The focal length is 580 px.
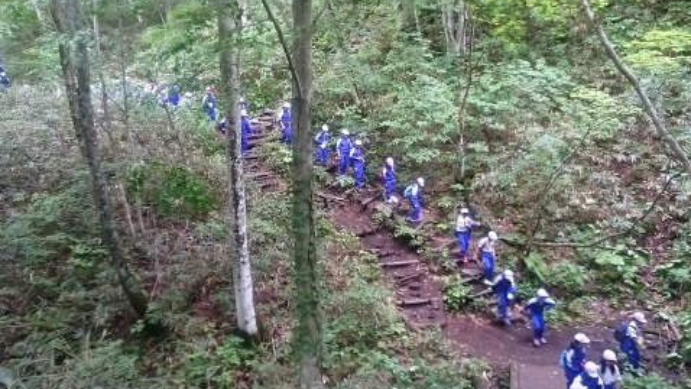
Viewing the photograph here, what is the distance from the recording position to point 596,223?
1264cm

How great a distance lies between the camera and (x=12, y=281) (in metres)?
9.61

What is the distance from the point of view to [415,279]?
11.8 metres

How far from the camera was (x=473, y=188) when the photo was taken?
13.6 meters

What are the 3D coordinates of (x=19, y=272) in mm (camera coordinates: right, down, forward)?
(-5428, 1296, 9779)

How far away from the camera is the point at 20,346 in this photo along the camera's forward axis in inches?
290

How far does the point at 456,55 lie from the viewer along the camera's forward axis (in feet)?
51.2

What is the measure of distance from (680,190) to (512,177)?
358cm

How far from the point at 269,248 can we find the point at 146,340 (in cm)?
274

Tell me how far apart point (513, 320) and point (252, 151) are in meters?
7.95

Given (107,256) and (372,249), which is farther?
(372,249)

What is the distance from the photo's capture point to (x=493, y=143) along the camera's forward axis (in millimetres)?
14244

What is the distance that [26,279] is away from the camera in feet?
31.9

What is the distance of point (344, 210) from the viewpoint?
13812mm

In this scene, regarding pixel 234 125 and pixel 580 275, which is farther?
pixel 580 275

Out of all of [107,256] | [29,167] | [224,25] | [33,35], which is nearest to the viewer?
[224,25]

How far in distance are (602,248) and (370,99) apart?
716 cm

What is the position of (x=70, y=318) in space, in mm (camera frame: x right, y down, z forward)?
(-4290, 1933, 9174)

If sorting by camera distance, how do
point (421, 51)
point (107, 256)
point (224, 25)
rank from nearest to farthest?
point (224, 25) < point (107, 256) < point (421, 51)

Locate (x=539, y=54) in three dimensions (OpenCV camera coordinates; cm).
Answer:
(545, -393, 1620)

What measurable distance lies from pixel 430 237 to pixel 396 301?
7.30ft

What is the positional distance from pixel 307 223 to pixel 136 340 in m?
4.33

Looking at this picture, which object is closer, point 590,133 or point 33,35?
point 590,133
